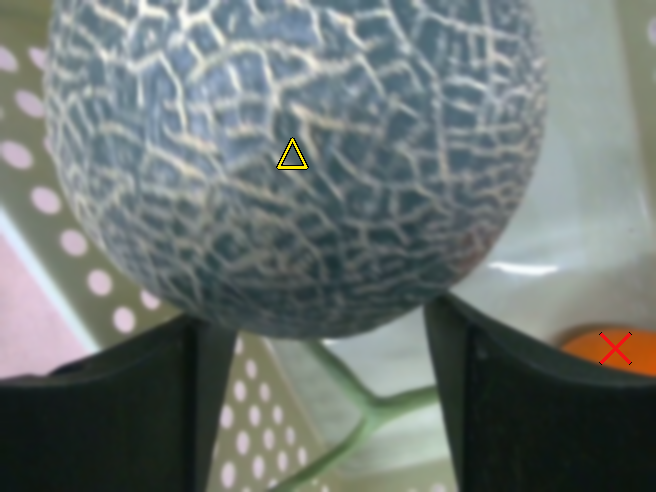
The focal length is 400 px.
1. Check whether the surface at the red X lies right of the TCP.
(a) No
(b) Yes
(b) Yes
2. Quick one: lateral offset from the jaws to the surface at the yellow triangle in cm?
0.5cm to the left
